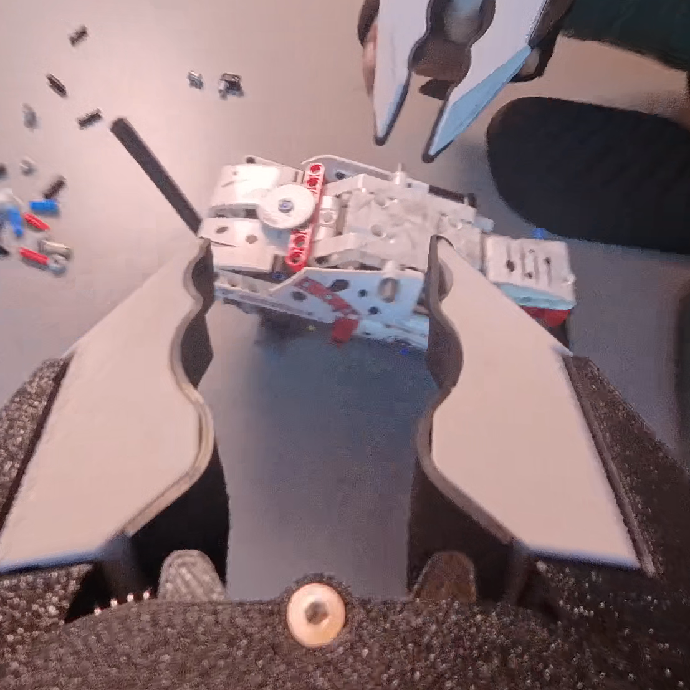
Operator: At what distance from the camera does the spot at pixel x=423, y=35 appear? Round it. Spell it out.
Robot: twenty-one centimetres
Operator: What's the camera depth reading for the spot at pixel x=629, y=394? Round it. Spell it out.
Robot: twenty-nine centimetres
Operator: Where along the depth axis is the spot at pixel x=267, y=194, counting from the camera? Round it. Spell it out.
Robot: nineteen centimetres
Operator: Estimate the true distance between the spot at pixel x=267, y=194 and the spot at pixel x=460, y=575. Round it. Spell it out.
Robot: sixteen centimetres
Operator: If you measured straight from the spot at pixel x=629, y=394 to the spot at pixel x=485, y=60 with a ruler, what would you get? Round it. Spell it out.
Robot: nineteen centimetres
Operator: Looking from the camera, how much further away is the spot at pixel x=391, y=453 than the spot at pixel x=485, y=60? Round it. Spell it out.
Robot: four centimetres
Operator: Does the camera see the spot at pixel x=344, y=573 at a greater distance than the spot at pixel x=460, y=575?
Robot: yep
